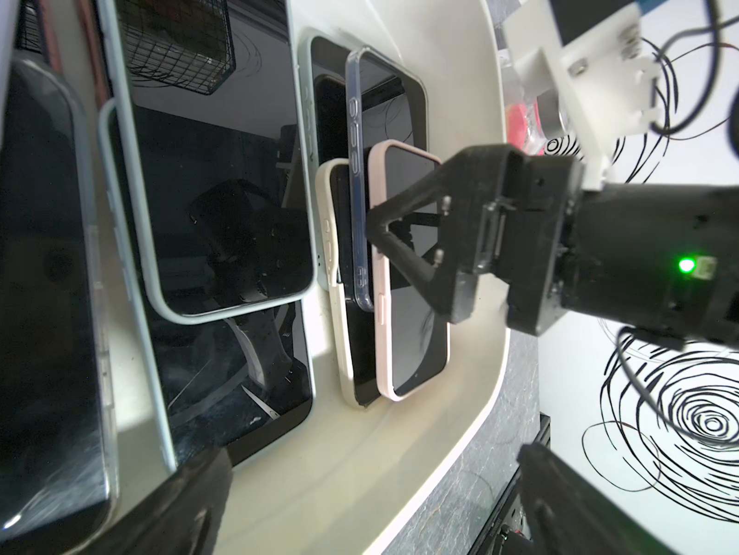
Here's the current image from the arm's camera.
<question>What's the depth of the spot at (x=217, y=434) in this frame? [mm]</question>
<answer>Around 134 mm</answer>
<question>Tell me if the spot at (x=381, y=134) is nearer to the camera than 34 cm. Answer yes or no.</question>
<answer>Yes</answer>
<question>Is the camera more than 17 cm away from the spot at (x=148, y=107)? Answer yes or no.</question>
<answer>No</answer>
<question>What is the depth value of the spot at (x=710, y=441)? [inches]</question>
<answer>Around 18.9 in</answer>
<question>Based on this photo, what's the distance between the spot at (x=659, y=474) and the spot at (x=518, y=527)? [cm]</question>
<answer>Around 28.5 cm</answer>
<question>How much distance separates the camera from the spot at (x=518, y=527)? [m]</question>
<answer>Around 0.463 m</answer>
